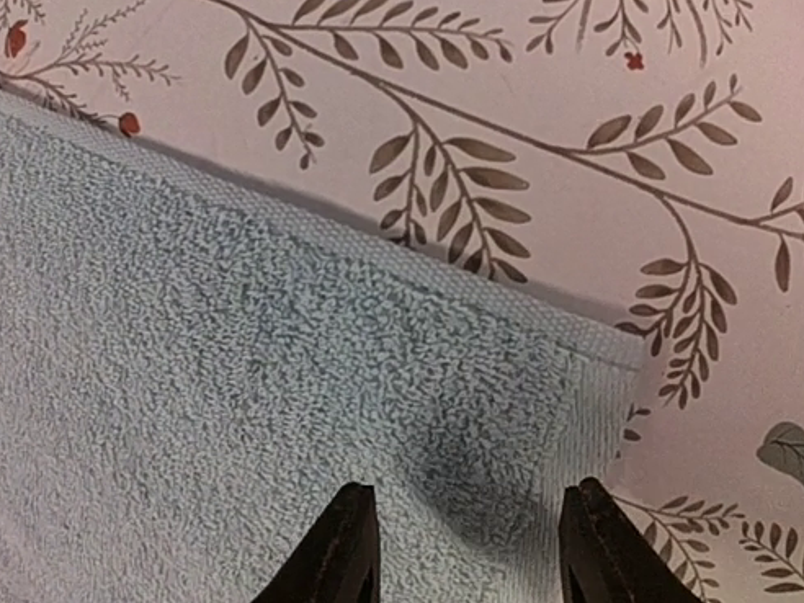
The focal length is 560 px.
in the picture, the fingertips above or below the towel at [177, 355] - below
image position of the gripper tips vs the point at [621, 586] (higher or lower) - higher
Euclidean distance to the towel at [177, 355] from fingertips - 7 cm
